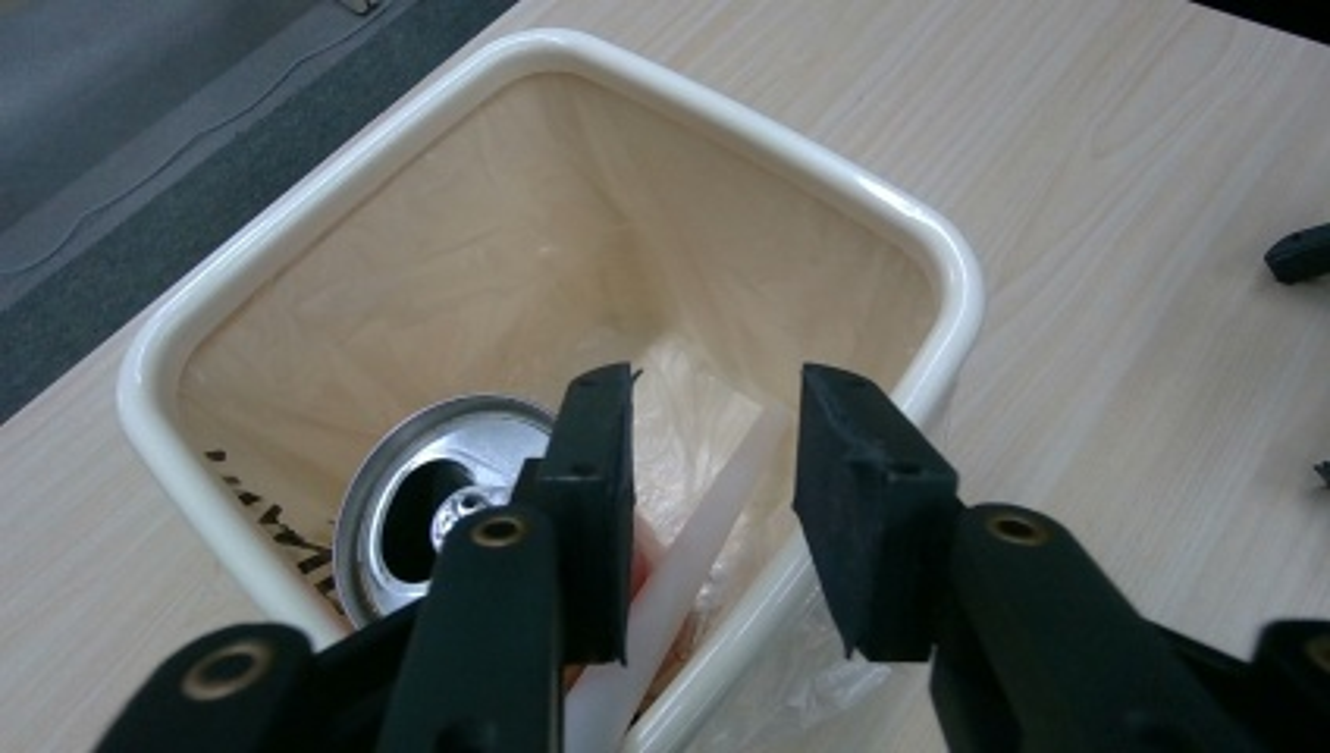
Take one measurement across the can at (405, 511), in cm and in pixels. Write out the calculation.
True span ≈ 4.7 cm
Edges: (337, 588), (509, 397)
Span in pixels = sqrt((509 - 337)^2 + (588 - 397)^2) = 257 px
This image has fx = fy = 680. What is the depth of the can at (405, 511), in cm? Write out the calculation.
Depth = focal length * true span / span in pixels = 680 * 4.7 / 257 = 12.4 cm
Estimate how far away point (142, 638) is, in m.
0.287
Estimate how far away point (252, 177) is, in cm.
138.8
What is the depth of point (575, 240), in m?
0.262
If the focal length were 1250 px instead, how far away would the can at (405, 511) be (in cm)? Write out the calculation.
Depth = focal length * true span / span in pixels = 1250 * 4.7 / 257 = 22.9 cm
